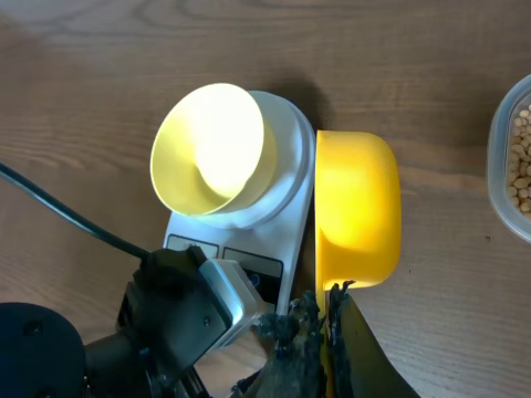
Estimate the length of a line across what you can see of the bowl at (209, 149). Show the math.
Actual span ~ 11.3 cm
Edges: (203, 86), (220, 211)
Span in pixels = sqrt((220 - 203)**2 + (211 - 86)**2) = 126 px
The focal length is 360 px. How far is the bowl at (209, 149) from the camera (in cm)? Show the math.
Depth = focal length * actual span / span in pixels = 360 * 11.3 / 126 = 32.3 cm
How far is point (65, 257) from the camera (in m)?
0.465
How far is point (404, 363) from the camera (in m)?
0.281
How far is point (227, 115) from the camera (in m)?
0.333
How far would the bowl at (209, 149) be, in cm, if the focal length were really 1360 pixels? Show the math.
Depth = focal length * actual span / span in pixels = 1360 * 11.3 / 126 = 122.0 cm
